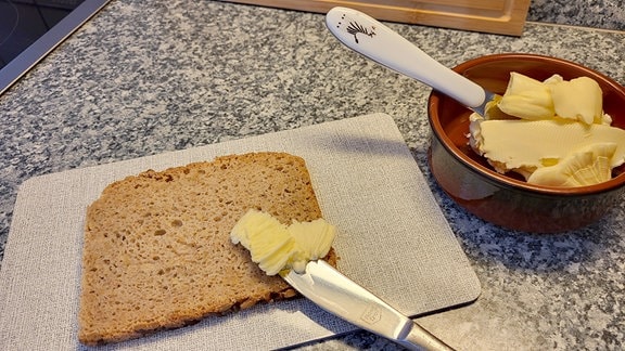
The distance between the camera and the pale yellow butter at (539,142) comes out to 0.434 m.
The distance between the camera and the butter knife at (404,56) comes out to 0.460 m.
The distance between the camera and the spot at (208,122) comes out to 0.541 m.
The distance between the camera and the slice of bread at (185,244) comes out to 0.444 m.
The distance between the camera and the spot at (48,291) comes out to 0.441 m.
